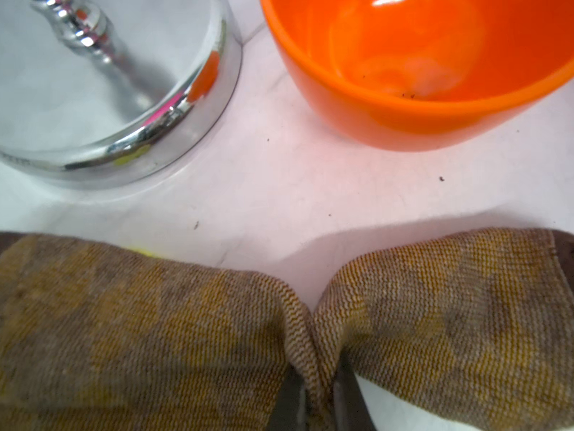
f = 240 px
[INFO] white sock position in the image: White sock not visible.
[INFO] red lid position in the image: Not visible.
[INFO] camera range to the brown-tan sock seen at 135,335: 0.094 m.
